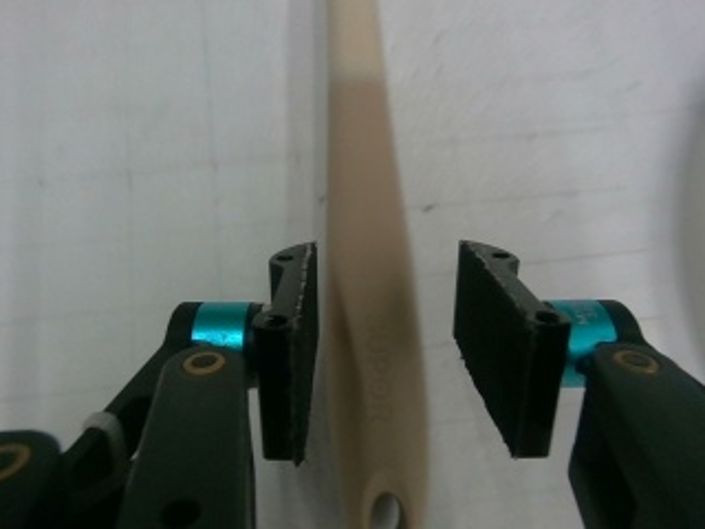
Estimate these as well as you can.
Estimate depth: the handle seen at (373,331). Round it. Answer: 4 inches
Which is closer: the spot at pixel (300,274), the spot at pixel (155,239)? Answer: The spot at pixel (300,274)
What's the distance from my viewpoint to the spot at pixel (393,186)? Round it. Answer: 5 inches
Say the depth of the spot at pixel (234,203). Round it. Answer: 5 inches
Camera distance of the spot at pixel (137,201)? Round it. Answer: 5 inches
